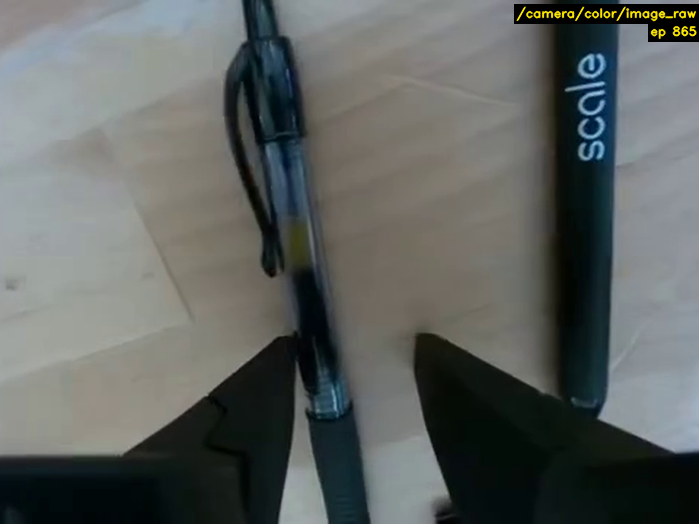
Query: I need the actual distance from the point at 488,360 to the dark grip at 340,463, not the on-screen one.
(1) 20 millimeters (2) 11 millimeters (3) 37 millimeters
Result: 3
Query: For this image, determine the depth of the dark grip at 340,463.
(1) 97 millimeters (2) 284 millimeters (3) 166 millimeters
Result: 1
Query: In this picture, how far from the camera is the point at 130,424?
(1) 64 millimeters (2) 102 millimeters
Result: 2
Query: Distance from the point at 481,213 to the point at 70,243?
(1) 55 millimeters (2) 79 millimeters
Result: 2
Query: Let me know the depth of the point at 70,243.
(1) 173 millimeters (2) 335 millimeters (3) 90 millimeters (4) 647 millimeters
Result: 3
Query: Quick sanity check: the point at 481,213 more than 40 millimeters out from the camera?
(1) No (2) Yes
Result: 2
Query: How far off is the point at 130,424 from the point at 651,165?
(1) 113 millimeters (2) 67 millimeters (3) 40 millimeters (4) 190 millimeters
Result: 1
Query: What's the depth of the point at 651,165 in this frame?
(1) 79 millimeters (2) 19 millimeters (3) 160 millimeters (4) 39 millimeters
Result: 1
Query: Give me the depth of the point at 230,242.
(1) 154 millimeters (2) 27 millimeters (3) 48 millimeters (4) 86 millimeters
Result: 4
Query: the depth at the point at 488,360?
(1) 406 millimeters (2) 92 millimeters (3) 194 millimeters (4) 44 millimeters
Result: 2
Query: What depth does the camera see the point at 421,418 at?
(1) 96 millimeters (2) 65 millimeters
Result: 1
